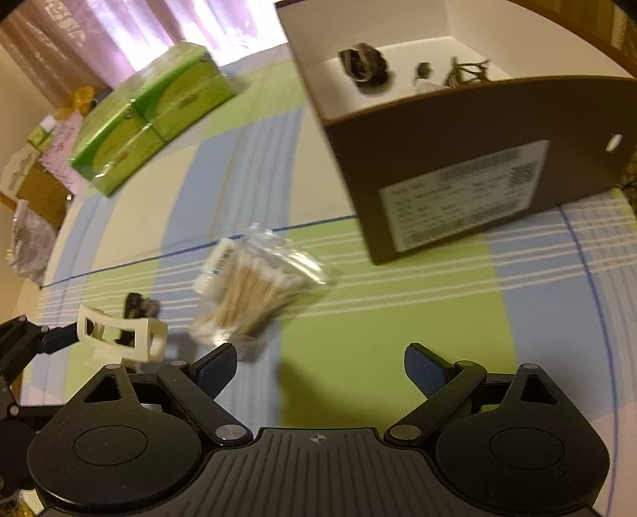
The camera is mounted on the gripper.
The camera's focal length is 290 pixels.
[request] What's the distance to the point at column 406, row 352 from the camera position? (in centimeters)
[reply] The camera is 12.7 cm from the point at column 406, row 352.
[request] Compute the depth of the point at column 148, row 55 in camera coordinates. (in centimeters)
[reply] Somewhere near 93.1 cm.
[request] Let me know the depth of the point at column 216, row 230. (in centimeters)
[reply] Around 25.7 cm.
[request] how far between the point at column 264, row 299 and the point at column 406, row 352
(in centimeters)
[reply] Roughly 9.8 cm in a straight line.
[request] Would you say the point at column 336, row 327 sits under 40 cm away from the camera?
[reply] Yes.
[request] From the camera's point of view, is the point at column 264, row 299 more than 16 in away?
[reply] No.
